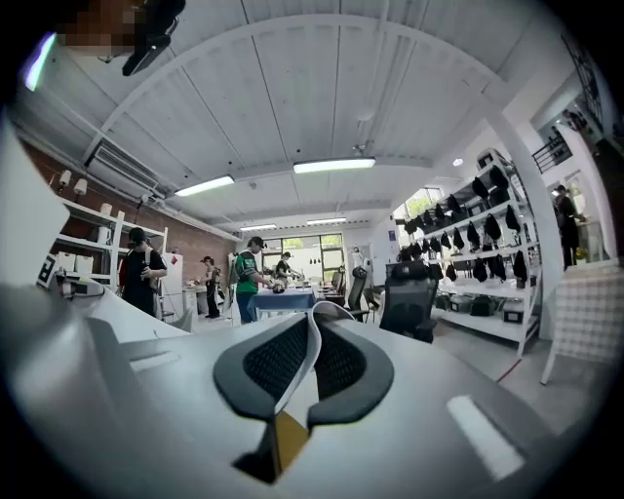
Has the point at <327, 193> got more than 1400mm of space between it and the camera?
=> Yes
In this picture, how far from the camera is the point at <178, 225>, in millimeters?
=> The point at <178, 225> sits about 3208mm away.
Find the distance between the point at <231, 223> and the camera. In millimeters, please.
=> Around 4386mm.
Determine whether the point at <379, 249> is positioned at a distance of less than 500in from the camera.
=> Yes
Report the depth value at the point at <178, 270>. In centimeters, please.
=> Roughly 256.8cm.
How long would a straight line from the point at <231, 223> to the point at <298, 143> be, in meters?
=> I'd say 3.515m.
